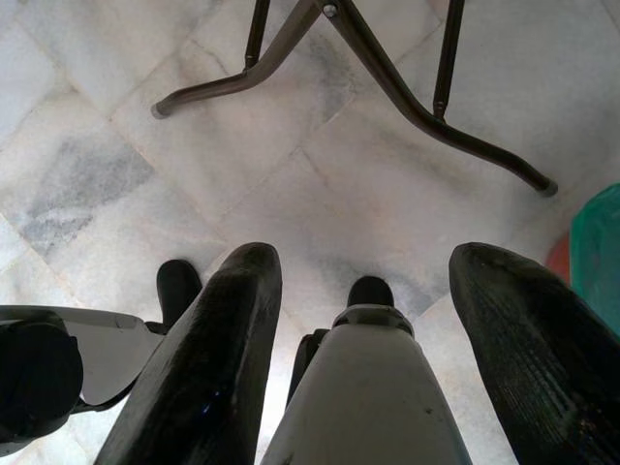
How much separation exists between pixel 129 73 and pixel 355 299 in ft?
1.782

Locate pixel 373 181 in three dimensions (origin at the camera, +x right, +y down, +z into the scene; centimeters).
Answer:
(9.7, -7.5, 61.7)

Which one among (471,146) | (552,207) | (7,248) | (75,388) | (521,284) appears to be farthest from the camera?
(7,248)

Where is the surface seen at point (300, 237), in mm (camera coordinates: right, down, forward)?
(-17, 14, 624)

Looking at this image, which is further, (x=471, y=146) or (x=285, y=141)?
(x=285, y=141)

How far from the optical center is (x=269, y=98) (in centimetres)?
64.3

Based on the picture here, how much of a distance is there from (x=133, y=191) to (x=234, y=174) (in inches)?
7.00

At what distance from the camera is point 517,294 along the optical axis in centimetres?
7.0

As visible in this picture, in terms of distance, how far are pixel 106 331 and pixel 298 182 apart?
35.7 cm

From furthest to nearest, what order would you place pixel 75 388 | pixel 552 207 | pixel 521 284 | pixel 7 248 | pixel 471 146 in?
pixel 7 248 > pixel 552 207 > pixel 471 146 > pixel 75 388 > pixel 521 284

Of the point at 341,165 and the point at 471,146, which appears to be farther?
the point at 341,165

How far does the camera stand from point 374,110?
622mm

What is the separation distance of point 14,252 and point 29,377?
50.7 centimetres

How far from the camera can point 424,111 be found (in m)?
0.445

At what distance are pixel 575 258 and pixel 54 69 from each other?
849 millimetres

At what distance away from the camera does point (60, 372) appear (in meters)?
0.302

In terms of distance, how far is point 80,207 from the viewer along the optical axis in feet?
2.187

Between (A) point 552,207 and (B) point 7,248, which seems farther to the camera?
(B) point 7,248

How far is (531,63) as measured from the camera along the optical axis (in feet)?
1.974

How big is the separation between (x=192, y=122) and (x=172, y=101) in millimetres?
68

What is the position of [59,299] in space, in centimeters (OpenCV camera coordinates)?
(-42.6, 11.9, 65.9)

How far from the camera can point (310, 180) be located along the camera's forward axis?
628mm

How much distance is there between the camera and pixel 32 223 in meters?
0.675
